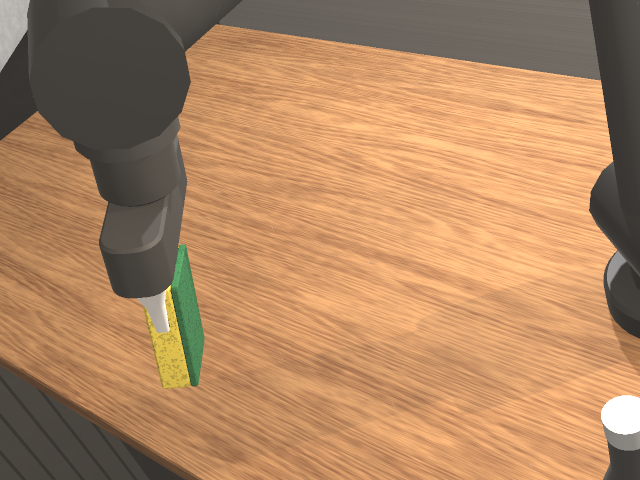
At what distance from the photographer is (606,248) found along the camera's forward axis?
1050 millimetres

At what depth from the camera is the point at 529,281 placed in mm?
1051

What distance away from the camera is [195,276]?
1.242m

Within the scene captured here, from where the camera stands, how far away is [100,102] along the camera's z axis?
0.641 m

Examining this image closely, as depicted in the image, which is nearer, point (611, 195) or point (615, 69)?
point (615, 69)

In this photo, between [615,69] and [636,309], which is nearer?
[615,69]

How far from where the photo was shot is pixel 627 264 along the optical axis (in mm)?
976

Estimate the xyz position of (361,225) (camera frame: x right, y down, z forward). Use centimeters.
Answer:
(5.1, -1.8, 121.1)

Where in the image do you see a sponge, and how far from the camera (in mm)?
(182, 332), 801 mm

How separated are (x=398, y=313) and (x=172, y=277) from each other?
0.408 m

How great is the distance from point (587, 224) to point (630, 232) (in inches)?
8.14

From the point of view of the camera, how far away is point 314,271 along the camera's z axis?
1176mm

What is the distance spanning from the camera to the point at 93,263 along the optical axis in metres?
1.335

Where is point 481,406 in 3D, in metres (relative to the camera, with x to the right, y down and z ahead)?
(0.155, 0.160, 0.950)

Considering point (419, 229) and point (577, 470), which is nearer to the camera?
point (577, 470)

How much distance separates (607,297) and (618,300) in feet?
0.058

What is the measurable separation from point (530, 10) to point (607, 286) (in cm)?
61.5

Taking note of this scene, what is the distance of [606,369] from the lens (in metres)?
0.935
